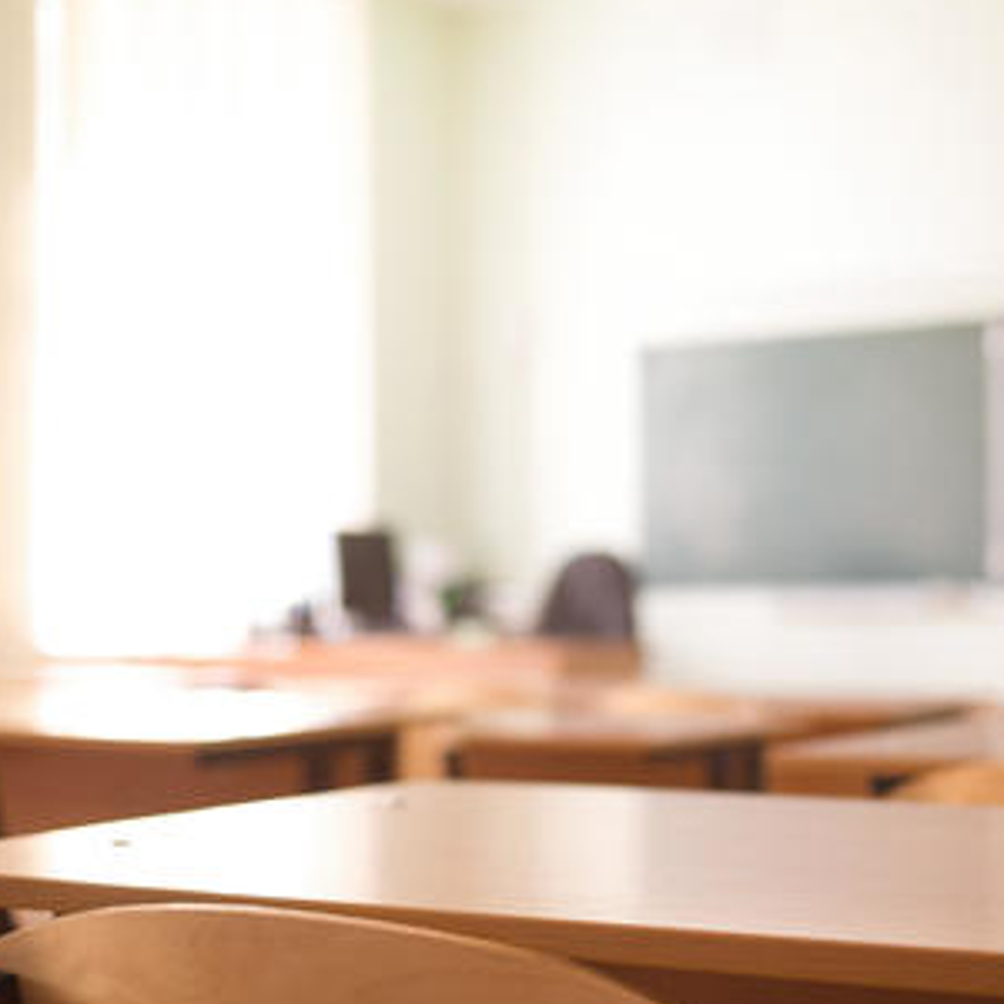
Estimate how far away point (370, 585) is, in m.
6.13
